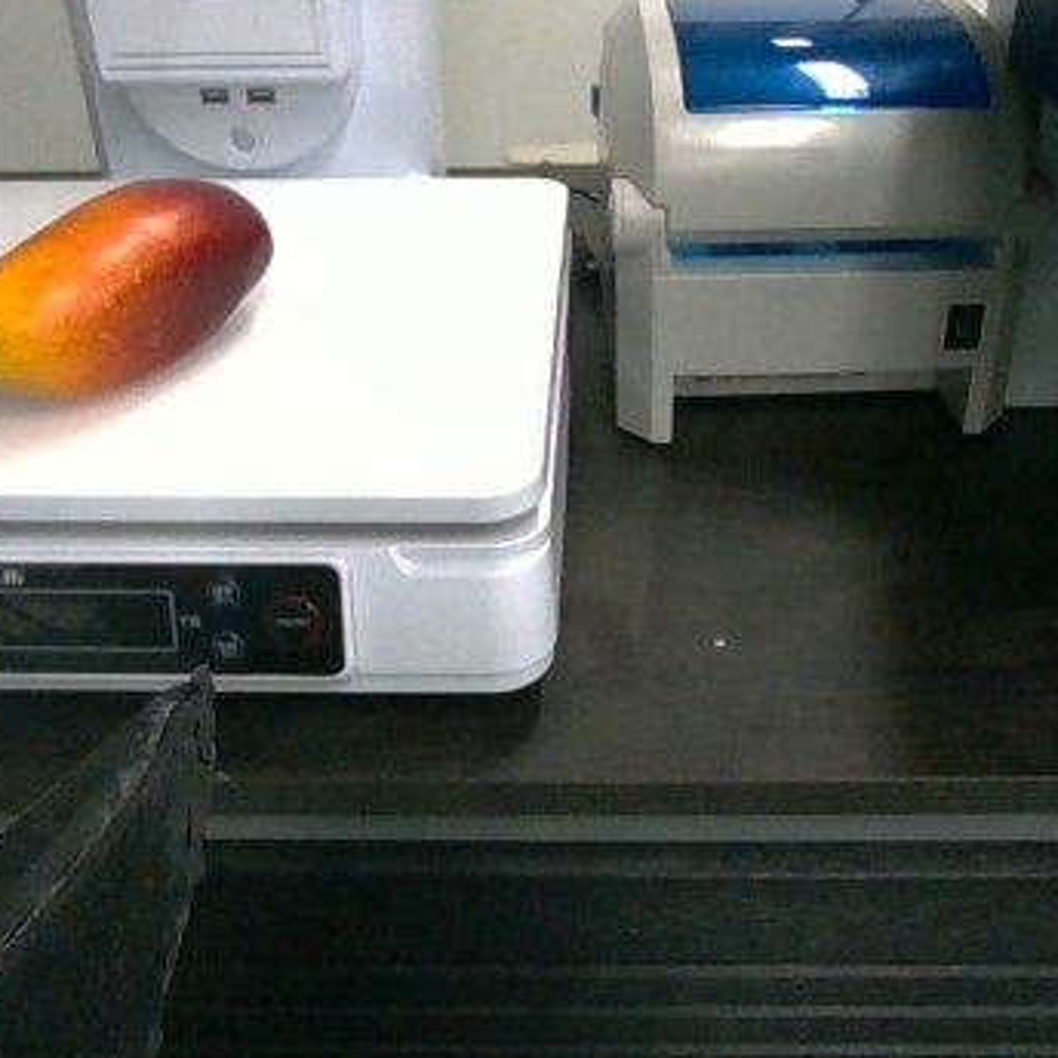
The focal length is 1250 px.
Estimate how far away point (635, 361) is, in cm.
54.5
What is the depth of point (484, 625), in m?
0.380
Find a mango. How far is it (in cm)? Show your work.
Location: (112, 287)
Opposite edges: (59, 220), (161, 373)
Span in pixels = √((161 − 59)² + (373 − 220)²) = 184 px
Physical span ≈ 5.9 cm
Depth = focal length × physical span / span in pixels = 1250 × 5.9 / 184 = 40.1 cm
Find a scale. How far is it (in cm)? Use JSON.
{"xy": [389, 536], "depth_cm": 37.2}
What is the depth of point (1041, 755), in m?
0.393
